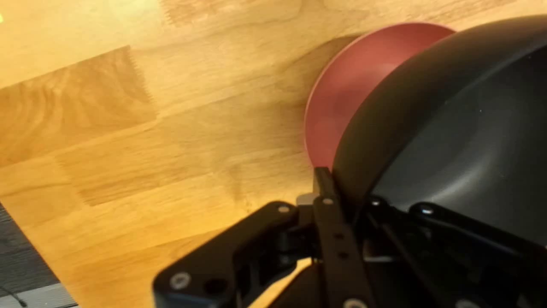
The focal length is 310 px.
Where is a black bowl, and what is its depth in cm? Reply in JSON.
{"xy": [474, 145], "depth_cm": 19.9}
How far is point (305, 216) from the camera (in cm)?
12.6
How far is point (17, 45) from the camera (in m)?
0.309
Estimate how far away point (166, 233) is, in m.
0.399
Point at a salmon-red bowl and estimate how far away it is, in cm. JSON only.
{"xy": [342, 92], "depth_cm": 32.5}
